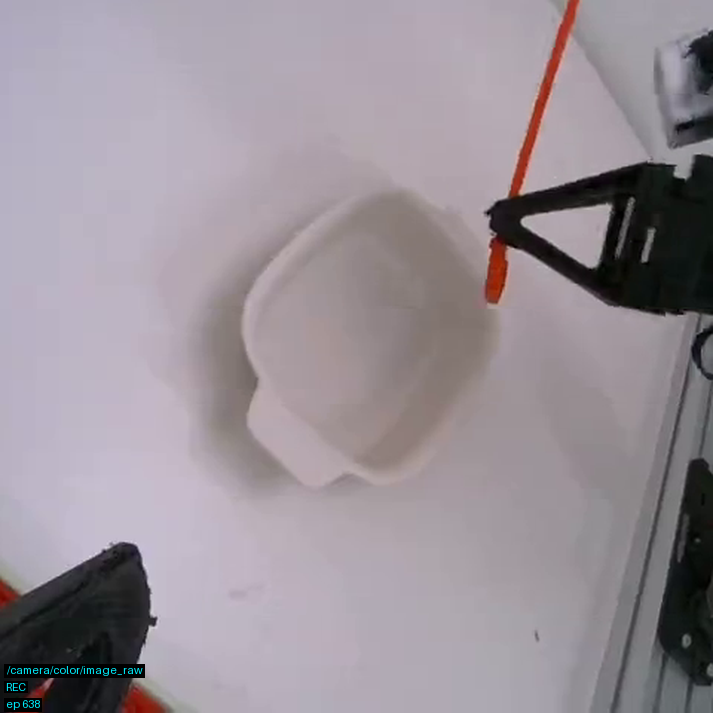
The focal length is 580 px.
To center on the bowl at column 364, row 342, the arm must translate left.
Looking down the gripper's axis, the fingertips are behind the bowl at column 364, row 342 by 11.3 inches.
